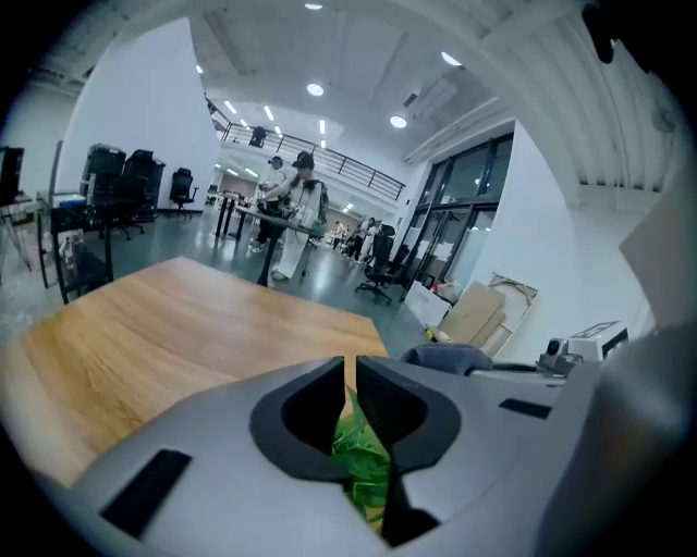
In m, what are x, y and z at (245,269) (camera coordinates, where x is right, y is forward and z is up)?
(-1.307, 1.894, 0.105)

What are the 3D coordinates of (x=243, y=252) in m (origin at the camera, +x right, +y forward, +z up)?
(-1.678, 2.359, 0.393)

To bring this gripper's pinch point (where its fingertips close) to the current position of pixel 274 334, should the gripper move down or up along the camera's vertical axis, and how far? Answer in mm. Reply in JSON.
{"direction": "down", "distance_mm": 125}

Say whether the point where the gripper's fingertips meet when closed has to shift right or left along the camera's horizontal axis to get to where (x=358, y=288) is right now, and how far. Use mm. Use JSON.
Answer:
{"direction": "right", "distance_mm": 164}

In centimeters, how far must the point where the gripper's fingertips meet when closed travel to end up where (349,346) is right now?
49.5

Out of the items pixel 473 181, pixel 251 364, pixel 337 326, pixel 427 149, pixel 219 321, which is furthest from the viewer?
pixel 427 149

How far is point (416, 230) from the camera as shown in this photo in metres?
4.946

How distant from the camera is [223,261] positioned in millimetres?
1822

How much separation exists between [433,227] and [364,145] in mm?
3883

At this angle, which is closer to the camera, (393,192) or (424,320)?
(424,320)

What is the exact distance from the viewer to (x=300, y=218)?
1.523 m

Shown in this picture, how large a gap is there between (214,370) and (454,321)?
8.797ft

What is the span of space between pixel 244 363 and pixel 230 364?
0.034 meters

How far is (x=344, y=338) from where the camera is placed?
23.59 inches

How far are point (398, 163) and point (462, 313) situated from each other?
18.551 ft

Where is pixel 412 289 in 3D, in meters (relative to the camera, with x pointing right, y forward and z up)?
(1.260, 3.138, -0.248)

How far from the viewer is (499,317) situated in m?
1.638

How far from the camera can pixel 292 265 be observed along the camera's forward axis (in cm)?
203.4

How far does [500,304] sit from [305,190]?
276.4cm

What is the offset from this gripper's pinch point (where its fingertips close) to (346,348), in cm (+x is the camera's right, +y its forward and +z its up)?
(-1.4, 44.1, -19.7)

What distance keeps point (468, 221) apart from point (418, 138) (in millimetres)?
3696

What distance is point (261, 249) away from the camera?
9.255ft

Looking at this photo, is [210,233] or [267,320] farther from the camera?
[210,233]

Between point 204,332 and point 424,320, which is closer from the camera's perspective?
point 204,332

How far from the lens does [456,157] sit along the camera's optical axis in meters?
3.818

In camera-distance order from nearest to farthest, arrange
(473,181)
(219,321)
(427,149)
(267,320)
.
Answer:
(219,321), (267,320), (473,181), (427,149)

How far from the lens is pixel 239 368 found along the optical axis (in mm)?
313
